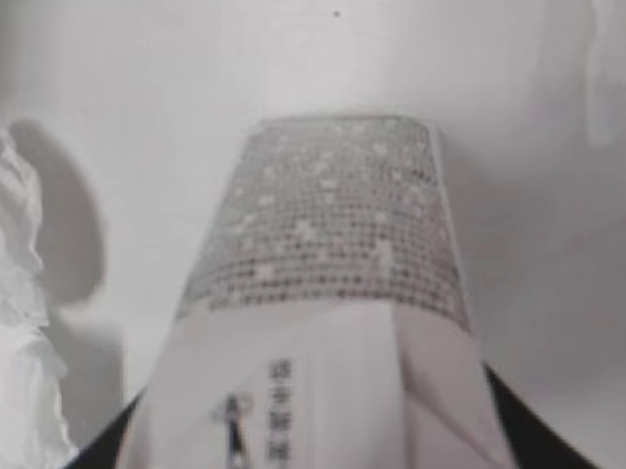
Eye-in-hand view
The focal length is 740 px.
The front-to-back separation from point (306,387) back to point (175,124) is 9 cm.
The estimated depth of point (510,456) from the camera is 8 cm.
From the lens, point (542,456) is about 8 cm away.
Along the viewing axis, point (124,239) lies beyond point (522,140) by 3 cm.
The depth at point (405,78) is 15 cm.
